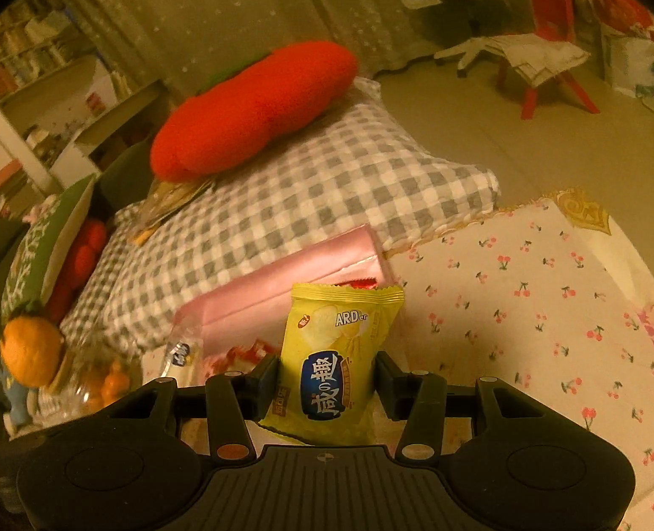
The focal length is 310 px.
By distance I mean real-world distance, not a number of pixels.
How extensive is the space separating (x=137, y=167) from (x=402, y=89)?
1.31m

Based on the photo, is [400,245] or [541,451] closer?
[541,451]

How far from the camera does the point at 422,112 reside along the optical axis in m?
1.18

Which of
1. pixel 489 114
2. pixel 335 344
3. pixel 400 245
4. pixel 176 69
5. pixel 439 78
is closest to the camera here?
pixel 335 344

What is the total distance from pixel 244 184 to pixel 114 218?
0.56 metres

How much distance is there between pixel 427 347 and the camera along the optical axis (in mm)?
245

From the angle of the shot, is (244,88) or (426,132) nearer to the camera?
(244,88)

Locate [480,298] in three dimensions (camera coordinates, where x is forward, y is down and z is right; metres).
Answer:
(0.249, 0.027, 0.133)

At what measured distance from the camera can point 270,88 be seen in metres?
0.35

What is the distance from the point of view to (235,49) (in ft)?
4.75

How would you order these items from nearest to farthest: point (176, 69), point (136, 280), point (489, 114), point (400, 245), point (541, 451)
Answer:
point (541, 451), point (400, 245), point (136, 280), point (489, 114), point (176, 69)

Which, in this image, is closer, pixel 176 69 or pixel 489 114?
pixel 489 114

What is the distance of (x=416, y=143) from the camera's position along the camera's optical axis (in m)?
0.38

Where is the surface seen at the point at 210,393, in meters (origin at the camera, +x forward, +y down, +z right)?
(0.081, 0.036, -0.033)

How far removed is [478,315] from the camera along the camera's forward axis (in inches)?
9.44

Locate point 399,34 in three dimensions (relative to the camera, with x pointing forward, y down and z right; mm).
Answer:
(1446, -1363, 419)

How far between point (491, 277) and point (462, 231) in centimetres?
6.5

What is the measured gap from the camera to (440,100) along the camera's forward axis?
119.4 cm

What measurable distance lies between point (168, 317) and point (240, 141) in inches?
9.83

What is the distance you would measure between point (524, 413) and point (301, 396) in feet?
0.28

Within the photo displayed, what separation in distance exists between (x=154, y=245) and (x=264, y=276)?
0.782ft

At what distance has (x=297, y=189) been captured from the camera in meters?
0.35

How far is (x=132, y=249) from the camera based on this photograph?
512 millimetres
